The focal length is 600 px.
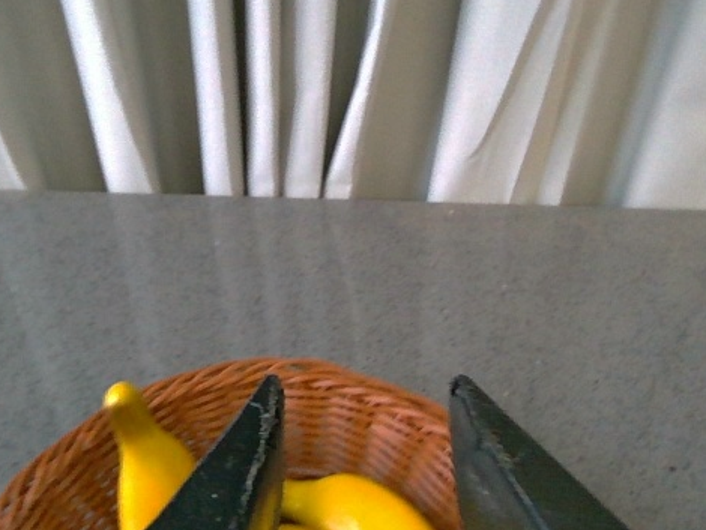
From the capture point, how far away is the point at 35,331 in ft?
1.359

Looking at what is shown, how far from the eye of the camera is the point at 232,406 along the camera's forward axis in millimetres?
299

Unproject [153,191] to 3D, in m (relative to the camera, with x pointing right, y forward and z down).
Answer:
(-0.196, 0.576, -0.072)

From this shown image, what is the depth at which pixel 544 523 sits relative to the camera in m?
0.069

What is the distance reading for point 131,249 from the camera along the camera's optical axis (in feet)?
1.642

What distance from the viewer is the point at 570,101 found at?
0.524 metres

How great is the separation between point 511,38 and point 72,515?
43.6 centimetres

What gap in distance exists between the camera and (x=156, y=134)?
1.840 ft

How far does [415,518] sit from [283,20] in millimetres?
385

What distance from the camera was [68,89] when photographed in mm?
548

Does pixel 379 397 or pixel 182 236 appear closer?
pixel 379 397

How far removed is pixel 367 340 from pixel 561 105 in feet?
0.902

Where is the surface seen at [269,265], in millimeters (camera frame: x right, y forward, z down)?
(-69, 490, 0)

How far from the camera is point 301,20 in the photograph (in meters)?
0.471

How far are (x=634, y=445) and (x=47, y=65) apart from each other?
56.3cm

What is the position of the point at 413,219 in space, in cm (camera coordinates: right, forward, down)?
(5.5, 55.7, -4.2)

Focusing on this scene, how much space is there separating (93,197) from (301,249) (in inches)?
8.83

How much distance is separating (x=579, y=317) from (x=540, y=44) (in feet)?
0.707

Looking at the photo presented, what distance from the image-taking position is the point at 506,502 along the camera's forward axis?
77mm

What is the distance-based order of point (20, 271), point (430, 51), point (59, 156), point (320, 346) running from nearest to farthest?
point (320, 346) < point (20, 271) < point (430, 51) < point (59, 156)

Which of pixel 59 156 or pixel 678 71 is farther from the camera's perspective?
pixel 59 156

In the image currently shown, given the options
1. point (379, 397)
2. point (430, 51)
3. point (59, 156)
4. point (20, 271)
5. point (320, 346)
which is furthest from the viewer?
point (59, 156)

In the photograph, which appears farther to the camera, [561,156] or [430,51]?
[561,156]
